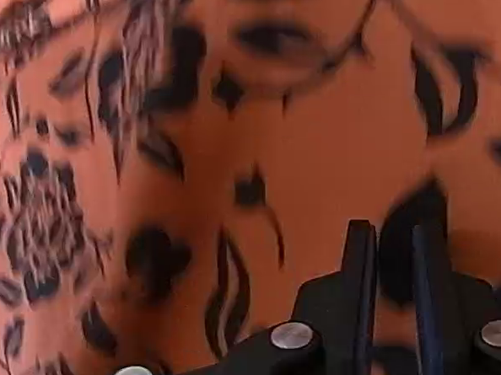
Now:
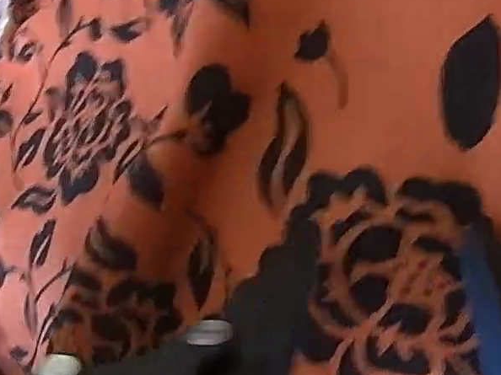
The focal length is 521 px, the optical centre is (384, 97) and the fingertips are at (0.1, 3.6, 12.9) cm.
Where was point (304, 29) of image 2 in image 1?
[239, 176]
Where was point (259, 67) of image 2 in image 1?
[195, 217]
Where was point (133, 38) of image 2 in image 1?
[78, 148]
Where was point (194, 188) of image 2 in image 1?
[144, 333]
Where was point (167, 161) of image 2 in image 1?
[115, 314]
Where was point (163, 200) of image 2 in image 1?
[116, 347]
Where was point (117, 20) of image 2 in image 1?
[62, 124]
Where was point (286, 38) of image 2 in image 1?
[222, 184]
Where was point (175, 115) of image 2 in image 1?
[118, 264]
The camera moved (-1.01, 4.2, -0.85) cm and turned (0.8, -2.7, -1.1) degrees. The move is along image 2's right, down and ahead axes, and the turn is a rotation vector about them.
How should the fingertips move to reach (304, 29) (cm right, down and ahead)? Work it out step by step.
Same point in image 1: (239, 176)
Lens distortion: small
Corrected for the turn = (239, 176) rotated by (-0.8, 2.7, 1.1) degrees = (263, 180)
Disparity in y = 180 - 29 = 151 px
Pixels from centre = 180 - 97 = 83 px
Depth = (focal length * move down - pixels from centre * move ahead) / disparity = (521 * 4.2 - 83 * (-0.85)) / 151 = (2188.2 - (-70.55)) / 151 = 2258.75 / 151 = 15.0 cm
Right of the camera = (x - centre x) * depth / focal length = (304 - 384) * 15.0 / 521 = -2.3 cm
Down from the camera = (y - centre y) * depth / focal length = (29 - 97) * 15.0 / 521 = -2.0 cm
From the fingertips = (right, down, depth) - fingertips = (-2.3, -2.0, 15.0) - (0.1, 3.6, 12.9) = (-2.4, -5.6, 2.1) cm
Between the fingers? no
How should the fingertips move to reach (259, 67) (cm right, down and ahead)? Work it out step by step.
Same point in image 1: (195, 217)
Lens distortion: significant, but it mostly cancels in the depth
Corrected for the turn = (195, 217) rotated by (-0.8, 2.7, 1.1) degrees = (219, 219)
Disparity in y = 219 - 67 = 152 px
Pixels from centre = 219 - 97 = 122 px
Depth = (focal length * move down - pixels from centre * move ahead) / disparity = (521 * 4.2 - 122 * (-0.85)) / 152 = (2188.2 - (-103.7)) / 152 = 2291.9 / 152 = 15.1 cm
Right of the camera = (x - centre x) * depth / focal length = (259 - 384) * 15.1 / 521 = -3.6 cm
Down from the camera = (y - centre y) * depth / focal length = (67 - 97) * 15.1 / 521 = -0.9 cm
From the fingertips = (right, down, depth) - fingertips = (-3.6, -0.9, 15.1) - (0.1, 3.6, 12.9) = (-3.7, -4.5, 2.2) cm
Between the fingers? no
